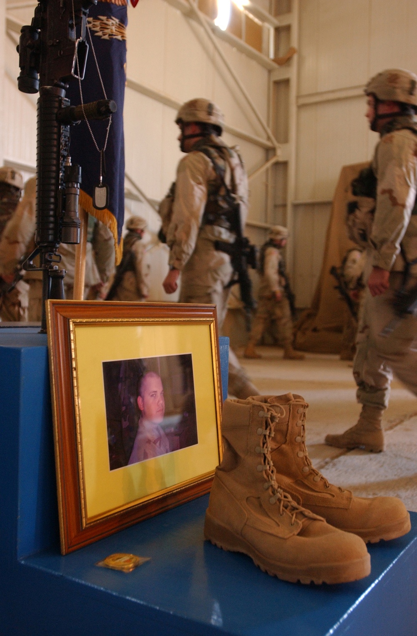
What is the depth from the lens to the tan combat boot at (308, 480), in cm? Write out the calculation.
Edge pixels: (254, 397), (390, 540)
Actual size across the line of sight ≈ 34.1 cm
Size in the image = √((390 - 254)² + (540 - 397)²) = 197 px
Focal length ≈ 550 px
Distance from the camera = focal length × actual size / size in the image = 550 × 34.1 / 197 = 95.2 cm
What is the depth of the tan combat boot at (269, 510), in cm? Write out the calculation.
Edge pixels: (227, 400), (339, 583)
Actual size across the line of sight ≈ 33.6 cm
Size in the image = √((339 - 227)² + (583 - 400)²) = 215 px
Distance from the camera = focal length × actual size / size in the image = 550 × 33.6 / 215 = 86.0 cm
